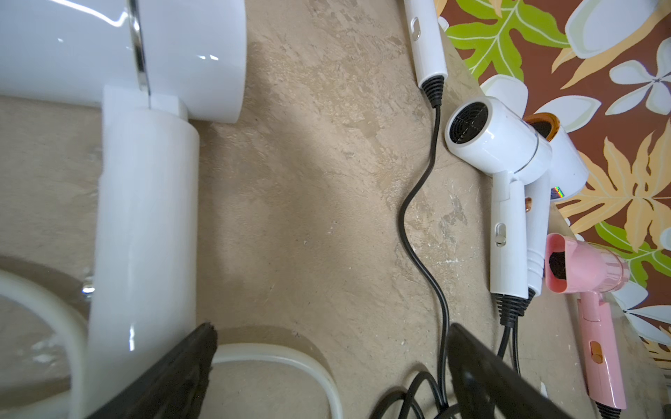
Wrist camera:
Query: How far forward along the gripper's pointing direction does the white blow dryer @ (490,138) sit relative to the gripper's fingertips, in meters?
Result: 0.185
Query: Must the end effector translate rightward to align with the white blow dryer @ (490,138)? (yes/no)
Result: yes
